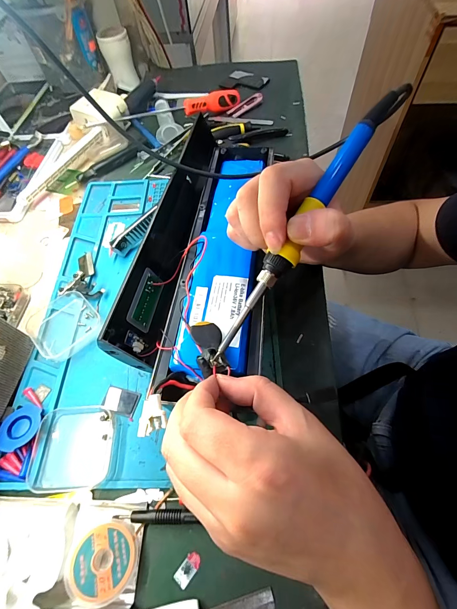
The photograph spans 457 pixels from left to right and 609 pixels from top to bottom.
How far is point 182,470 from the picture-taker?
0.485ft

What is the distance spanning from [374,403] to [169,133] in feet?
1.877

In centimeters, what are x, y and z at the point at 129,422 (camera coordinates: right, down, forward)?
(-8.7, 10.4, 25.7)

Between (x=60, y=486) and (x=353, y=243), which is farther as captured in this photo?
(x=353, y=243)

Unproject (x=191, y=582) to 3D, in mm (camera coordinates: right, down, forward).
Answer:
(-26, 193, 202)

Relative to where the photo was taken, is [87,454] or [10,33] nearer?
[87,454]

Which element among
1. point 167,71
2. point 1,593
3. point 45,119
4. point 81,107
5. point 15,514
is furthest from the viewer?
point 167,71

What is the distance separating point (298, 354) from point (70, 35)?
618 millimetres

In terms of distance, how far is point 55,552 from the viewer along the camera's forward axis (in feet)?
0.686

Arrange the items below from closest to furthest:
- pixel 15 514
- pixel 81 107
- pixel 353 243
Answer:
1. pixel 15 514
2. pixel 353 243
3. pixel 81 107

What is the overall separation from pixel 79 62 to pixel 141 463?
644mm

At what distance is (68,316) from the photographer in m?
0.312

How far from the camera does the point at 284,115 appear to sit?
0.465 metres

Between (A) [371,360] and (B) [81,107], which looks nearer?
(B) [81,107]

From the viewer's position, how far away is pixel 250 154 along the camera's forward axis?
0.354m

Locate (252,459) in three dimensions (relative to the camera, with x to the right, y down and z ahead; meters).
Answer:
(0.011, 0.070, 0.132)

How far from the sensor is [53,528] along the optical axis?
0.220 m

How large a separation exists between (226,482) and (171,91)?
2.038 ft

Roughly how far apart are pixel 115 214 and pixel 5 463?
29.2 cm

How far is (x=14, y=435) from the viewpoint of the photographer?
245 mm

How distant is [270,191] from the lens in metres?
0.179

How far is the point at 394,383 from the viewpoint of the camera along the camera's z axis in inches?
19.81

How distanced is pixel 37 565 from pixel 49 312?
215 mm
